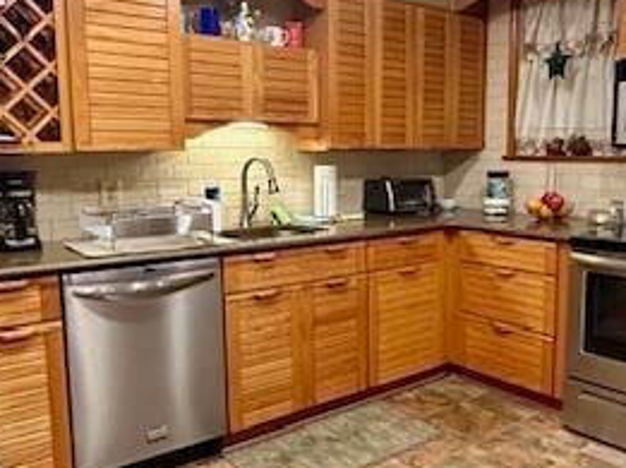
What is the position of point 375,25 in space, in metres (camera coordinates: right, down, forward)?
(0.36, -1.13, 3.47)

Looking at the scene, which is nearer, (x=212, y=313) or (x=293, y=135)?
(x=212, y=313)

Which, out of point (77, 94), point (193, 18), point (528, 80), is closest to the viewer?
point (77, 94)

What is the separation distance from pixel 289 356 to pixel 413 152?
68.8 inches

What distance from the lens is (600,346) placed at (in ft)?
9.05

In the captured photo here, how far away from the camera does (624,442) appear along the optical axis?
2.68 meters

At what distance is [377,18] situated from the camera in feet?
11.4

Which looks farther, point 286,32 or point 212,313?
point 286,32

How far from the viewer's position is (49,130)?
2626 millimetres

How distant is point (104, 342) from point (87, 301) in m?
0.17

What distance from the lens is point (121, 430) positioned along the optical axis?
8.41ft

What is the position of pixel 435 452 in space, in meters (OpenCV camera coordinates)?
(0.54, 0.95, 2.75)

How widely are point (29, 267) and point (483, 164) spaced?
274 cm

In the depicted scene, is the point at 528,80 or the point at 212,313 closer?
the point at 212,313

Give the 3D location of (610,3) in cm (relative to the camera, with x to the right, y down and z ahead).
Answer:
(161, -124, 333)

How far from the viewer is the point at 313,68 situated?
3327mm

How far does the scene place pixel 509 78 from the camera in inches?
151

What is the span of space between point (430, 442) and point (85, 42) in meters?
2.22

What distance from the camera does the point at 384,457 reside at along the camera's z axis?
8.97ft

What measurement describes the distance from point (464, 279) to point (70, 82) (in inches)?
84.3

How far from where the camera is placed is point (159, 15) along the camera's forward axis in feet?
9.16

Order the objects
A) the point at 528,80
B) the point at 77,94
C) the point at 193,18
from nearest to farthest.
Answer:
1. the point at 77,94
2. the point at 193,18
3. the point at 528,80

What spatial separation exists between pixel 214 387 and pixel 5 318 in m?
0.87
